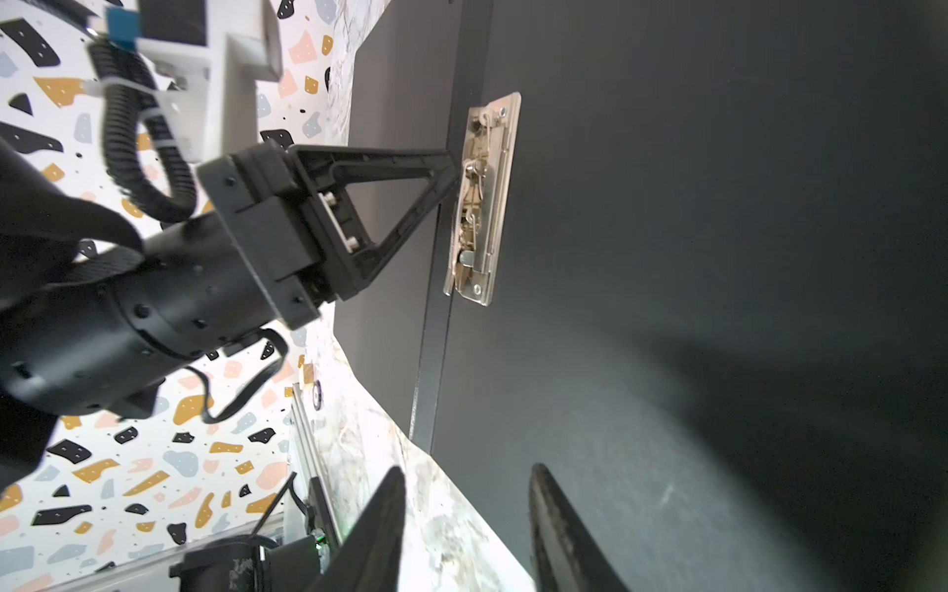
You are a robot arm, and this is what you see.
For the fingertips to meet the metal clip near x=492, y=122, what sideways, vertical and forward/back shift is required? right 1.6 centimeters / up 8.4 centimeters / forward 13.1 centimeters
